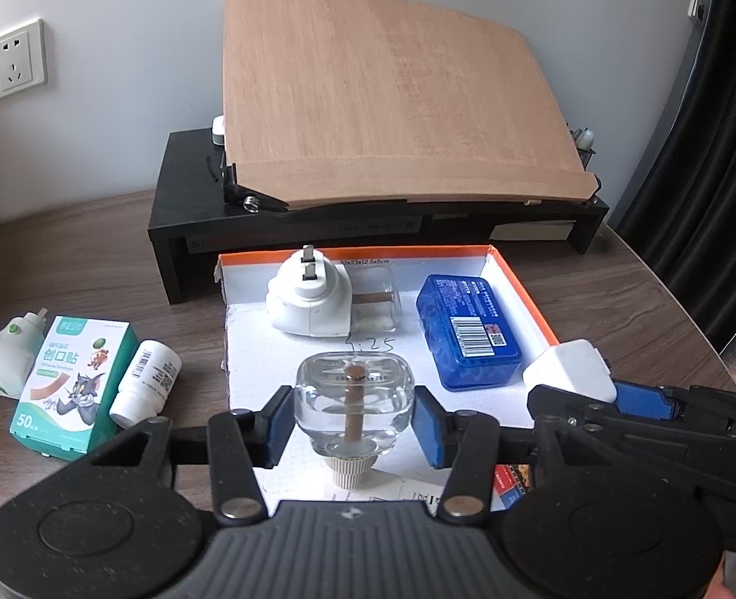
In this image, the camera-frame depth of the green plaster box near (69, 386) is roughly 7.0in.
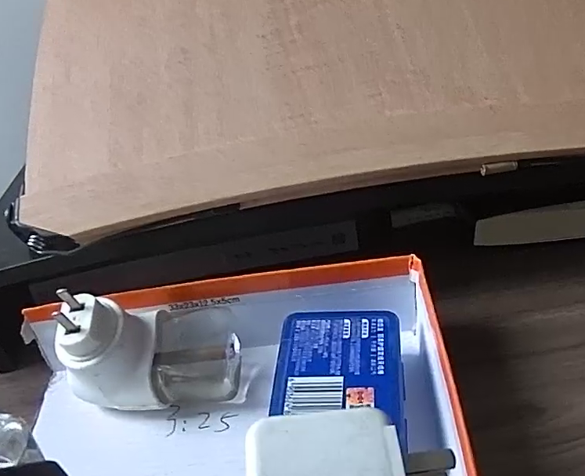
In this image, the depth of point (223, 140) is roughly 12.7in.
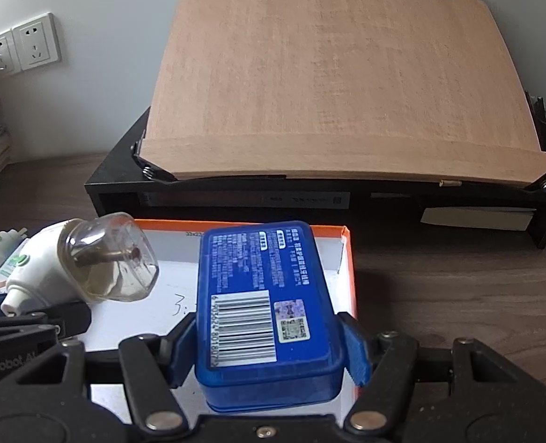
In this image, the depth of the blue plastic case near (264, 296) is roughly 5.1in.
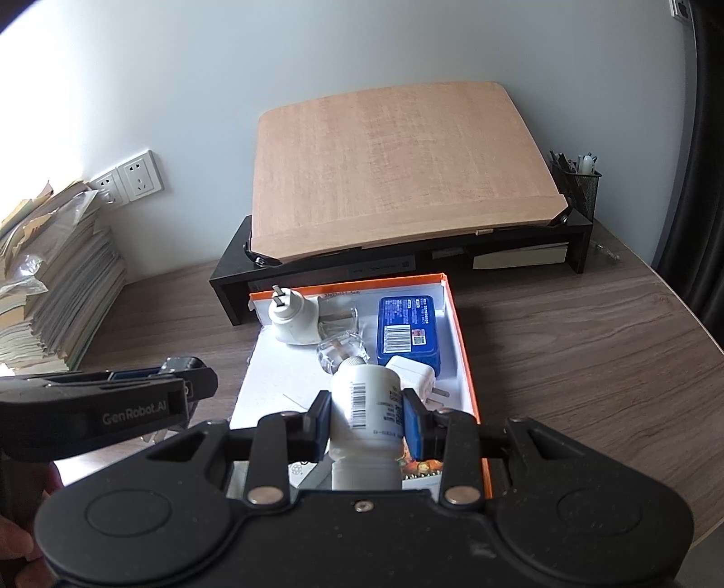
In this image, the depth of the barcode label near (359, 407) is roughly 4.7in.
